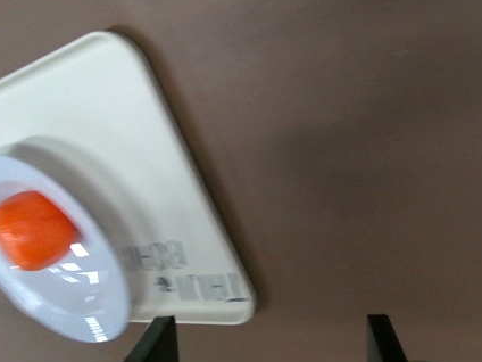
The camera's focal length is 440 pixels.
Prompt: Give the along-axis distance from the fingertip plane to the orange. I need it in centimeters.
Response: About 24.0 cm

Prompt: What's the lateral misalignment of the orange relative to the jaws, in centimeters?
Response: 23.3 cm left

